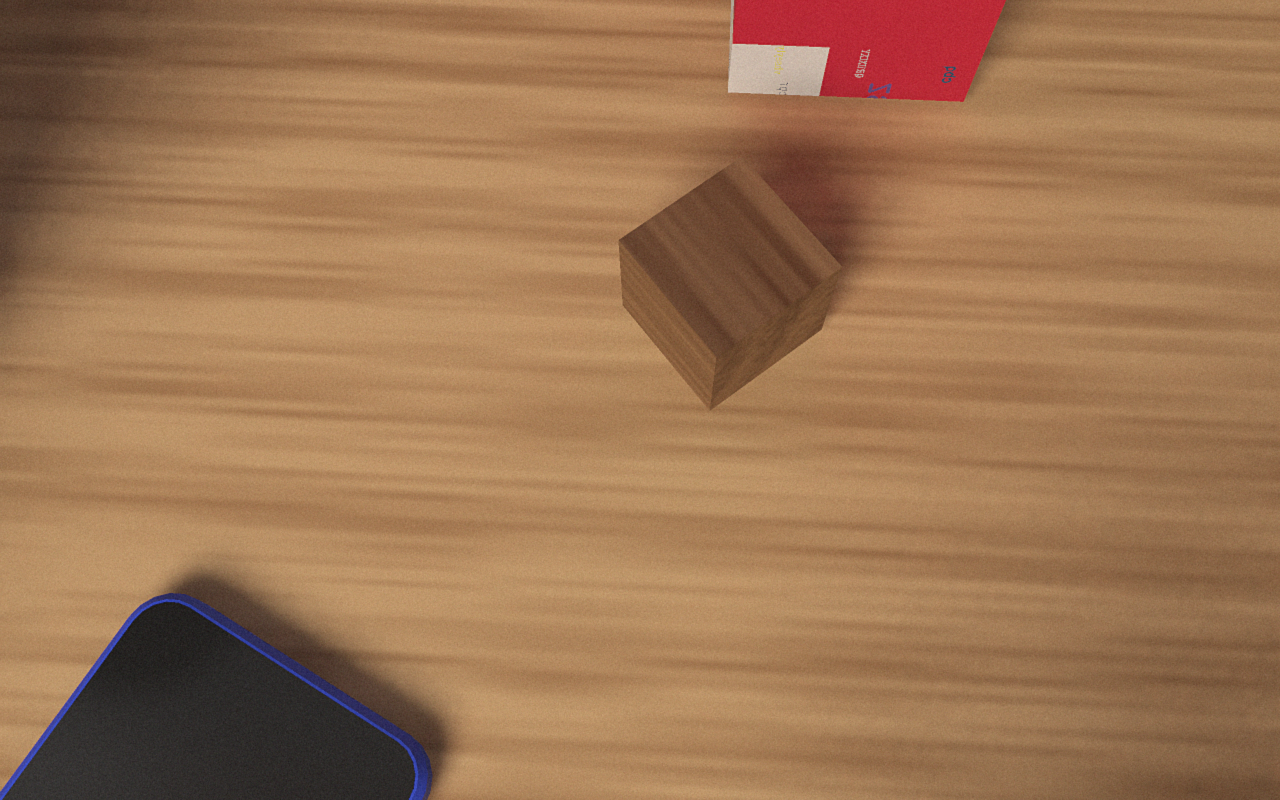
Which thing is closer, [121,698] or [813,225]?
[121,698]

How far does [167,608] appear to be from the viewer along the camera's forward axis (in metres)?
0.238

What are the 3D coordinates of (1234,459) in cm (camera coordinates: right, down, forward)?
(12.5, 1.2, 25.4)

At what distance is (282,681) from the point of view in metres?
0.233

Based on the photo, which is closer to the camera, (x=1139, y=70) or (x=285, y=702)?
(x=285, y=702)

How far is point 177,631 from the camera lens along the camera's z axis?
23.6 cm

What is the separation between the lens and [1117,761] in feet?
0.766

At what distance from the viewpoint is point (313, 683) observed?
9.17 inches

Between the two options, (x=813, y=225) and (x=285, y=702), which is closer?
(x=285, y=702)

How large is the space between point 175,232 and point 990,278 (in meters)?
0.184

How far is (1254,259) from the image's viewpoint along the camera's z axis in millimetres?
269

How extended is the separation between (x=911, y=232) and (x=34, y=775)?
0.692 ft

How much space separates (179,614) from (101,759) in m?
0.030

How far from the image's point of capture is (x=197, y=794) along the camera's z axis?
0.226m

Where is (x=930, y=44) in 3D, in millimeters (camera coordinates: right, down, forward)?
(63, -78, 264)

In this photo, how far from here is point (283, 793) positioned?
22.6 cm

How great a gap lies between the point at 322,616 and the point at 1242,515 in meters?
0.190

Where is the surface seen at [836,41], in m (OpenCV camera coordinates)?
(0.043, -0.078, 0.265)

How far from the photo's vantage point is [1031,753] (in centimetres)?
23.4

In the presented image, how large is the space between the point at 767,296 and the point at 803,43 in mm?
68

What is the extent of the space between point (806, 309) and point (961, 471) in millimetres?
48
